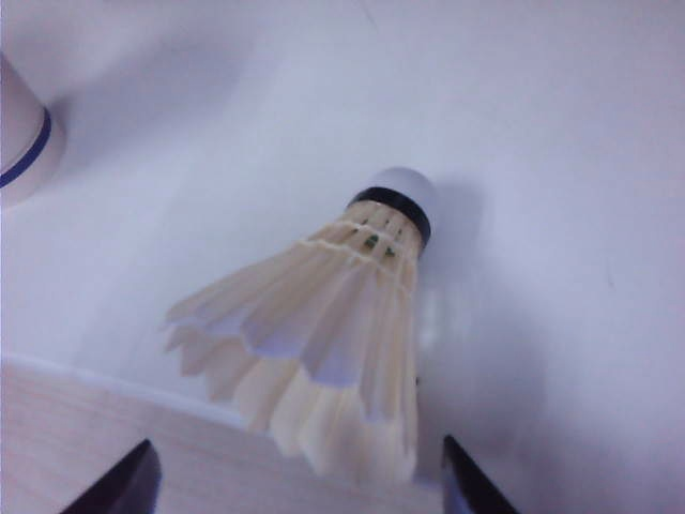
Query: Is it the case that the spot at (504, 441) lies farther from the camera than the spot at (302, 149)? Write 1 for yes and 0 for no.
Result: 0
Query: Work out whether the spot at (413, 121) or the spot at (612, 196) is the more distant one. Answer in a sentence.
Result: I'd go with the spot at (413, 121).
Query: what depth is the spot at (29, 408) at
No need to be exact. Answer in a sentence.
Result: It's roughly 17 cm from the lens.
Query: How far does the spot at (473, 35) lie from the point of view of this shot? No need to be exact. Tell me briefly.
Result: 21 cm, roughly.
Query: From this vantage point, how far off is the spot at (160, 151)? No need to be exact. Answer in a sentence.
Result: Its depth is about 22 cm.
